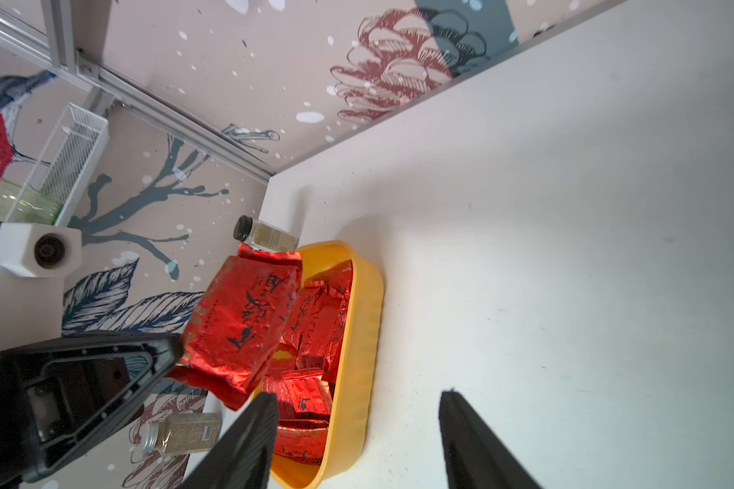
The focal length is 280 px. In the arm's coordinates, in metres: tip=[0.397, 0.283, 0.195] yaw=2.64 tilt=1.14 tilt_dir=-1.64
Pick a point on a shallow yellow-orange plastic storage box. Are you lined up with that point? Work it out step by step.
Shallow yellow-orange plastic storage box: pixel (300, 478)
Spot straight below the gripper: (520, 410)
Offset right in the picture ≈ -0.210 m
Offset up in the picture ≈ -0.057 m
Picture right, in the arm's axes = (cos(yaw), sin(yaw)) = (cos(2.64), sin(2.64)) = (-0.877, 0.481)
Picture up, in the arm's axes = (-sin(yaw), cos(yaw)) = (-0.481, -0.877)
Move = offset right * picture right + offset up * picture up = -0.210 * (-0.877, 0.481) + (-0.057) * (-0.481, -0.877) = (0.212, -0.051) m
Target = tip + move = (0.397, 0.283) + (0.212, -0.051) = (0.609, 0.232) m
Length of the move = sqrt(0.212^2 + (-0.051)^2) = 0.218 m
Lined up (within 0.02 m)? 0.218 >= 0.02, so no
